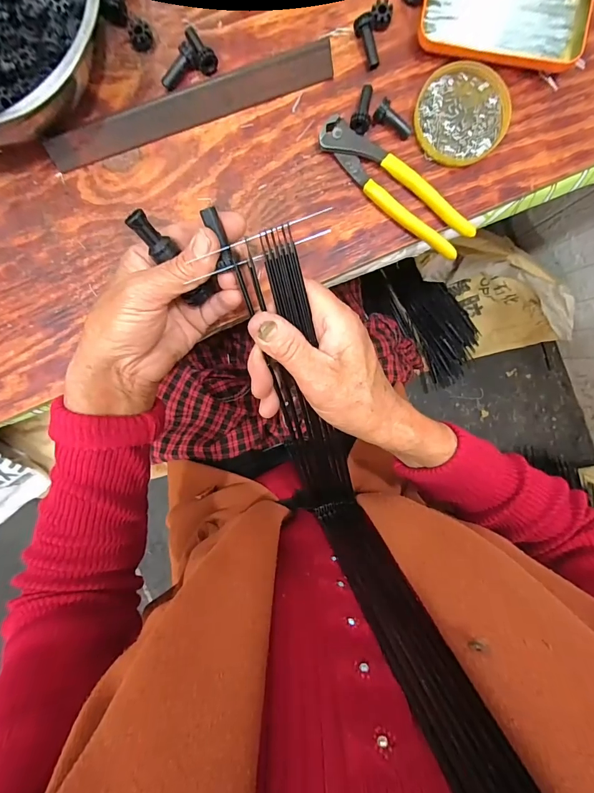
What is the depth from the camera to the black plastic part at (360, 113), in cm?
33.5
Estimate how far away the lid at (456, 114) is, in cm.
33.9
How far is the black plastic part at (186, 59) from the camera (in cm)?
33.0
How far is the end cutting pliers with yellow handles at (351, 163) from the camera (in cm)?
34.1
